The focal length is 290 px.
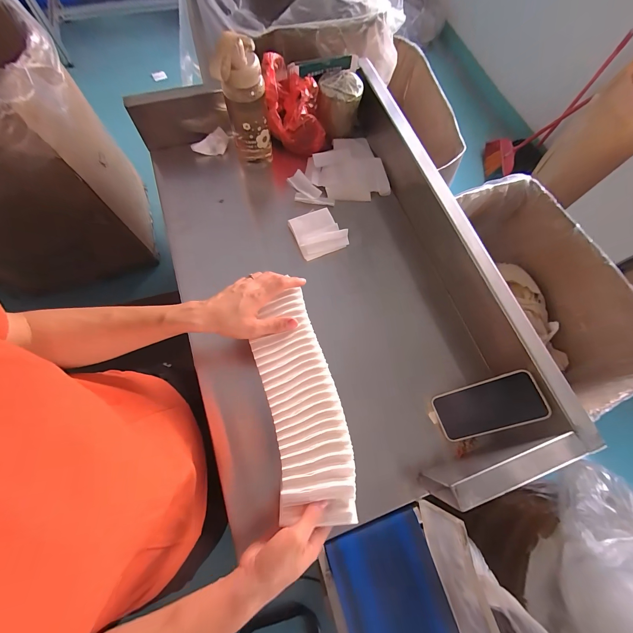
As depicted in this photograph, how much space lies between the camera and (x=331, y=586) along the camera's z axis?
0.412m

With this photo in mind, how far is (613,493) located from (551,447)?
474mm

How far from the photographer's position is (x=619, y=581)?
0.549 meters

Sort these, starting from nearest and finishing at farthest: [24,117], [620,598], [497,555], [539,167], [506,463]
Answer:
[506,463] < [620,598] < [497,555] < [24,117] < [539,167]

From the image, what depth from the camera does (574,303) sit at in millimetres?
825

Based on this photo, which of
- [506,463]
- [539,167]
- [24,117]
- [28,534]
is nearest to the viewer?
[28,534]

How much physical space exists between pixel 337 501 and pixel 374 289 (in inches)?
15.11

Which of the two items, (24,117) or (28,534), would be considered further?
(24,117)

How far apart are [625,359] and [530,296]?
10.30 inches

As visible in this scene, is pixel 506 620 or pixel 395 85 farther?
pixel 395 85

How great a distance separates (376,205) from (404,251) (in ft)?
0.406

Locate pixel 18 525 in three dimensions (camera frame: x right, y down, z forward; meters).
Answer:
(-0.184, 0.129, 0.178)

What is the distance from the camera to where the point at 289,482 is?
369 mm

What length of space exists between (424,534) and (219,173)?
2.682ft

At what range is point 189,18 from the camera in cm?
110.7

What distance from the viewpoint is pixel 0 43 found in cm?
102.6

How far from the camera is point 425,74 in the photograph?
3.697 feet

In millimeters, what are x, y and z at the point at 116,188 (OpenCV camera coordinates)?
(-832, -530, 1196)

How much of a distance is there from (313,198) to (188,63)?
104.7 cm

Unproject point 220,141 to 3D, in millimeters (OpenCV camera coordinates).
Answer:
(-216, -397, 651)

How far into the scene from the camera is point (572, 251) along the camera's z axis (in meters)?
0.781

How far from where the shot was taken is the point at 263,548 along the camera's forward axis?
337mm

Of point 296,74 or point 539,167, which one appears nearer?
point 296,74
